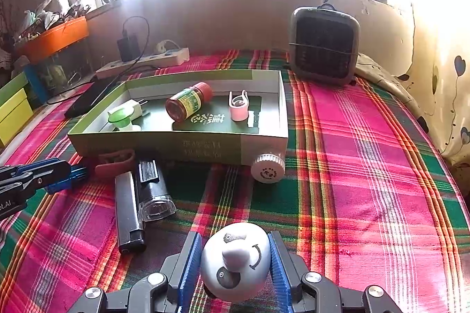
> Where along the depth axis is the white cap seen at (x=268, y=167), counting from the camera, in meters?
0.16 meters.
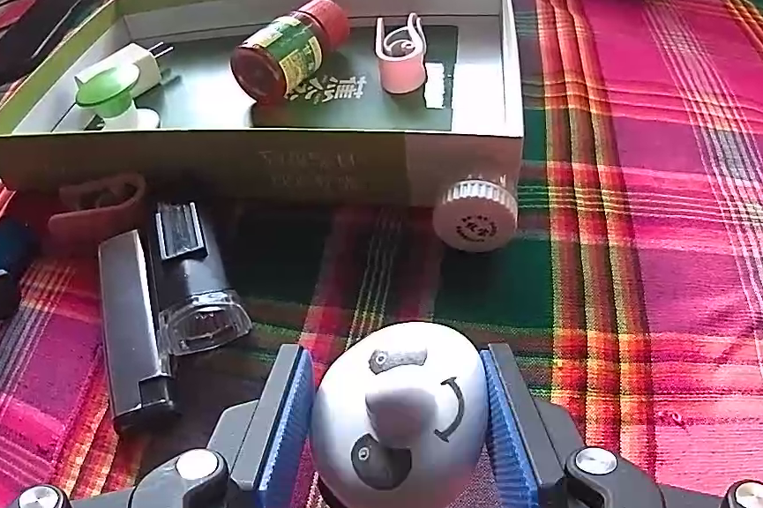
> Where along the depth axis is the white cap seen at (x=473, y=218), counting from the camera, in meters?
0.17 meters.
